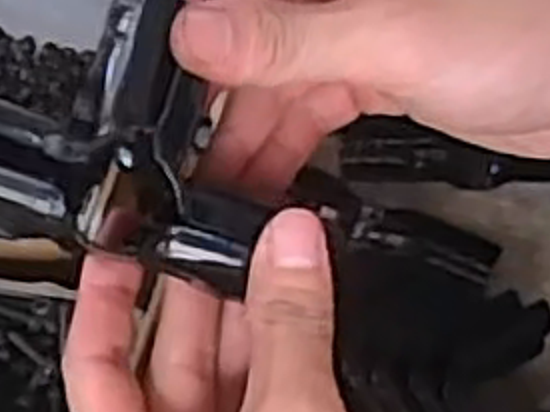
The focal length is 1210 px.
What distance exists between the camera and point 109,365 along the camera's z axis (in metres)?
0.337

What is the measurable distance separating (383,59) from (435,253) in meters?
0.305

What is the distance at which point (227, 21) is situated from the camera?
1.043 feet

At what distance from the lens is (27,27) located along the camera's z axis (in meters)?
0.599

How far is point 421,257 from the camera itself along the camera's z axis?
0.615m

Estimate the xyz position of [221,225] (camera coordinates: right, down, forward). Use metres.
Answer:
(-0.015, 0.005, 0.341)

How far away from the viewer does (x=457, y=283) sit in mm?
609

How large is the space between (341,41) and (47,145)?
0.266ft

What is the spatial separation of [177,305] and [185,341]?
0.42 inches

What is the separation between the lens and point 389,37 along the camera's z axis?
32.2 centimetres

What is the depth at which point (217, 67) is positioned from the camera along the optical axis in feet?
1.048

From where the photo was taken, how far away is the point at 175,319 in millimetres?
348

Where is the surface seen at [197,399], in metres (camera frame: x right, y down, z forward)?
(-0.022, 0.055, 0.348)

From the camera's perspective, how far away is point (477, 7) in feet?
1.061

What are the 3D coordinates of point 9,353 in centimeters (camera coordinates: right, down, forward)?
(-11.8, 6.6, 53.0)

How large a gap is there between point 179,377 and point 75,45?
301 millimetres
